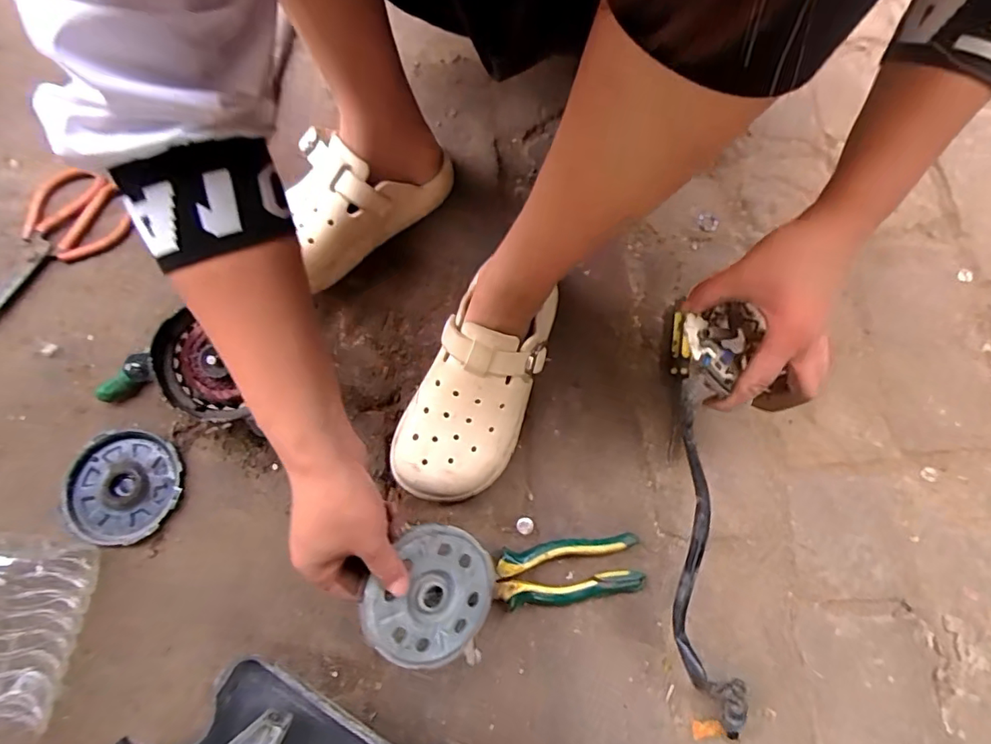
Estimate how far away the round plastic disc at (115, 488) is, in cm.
49.4
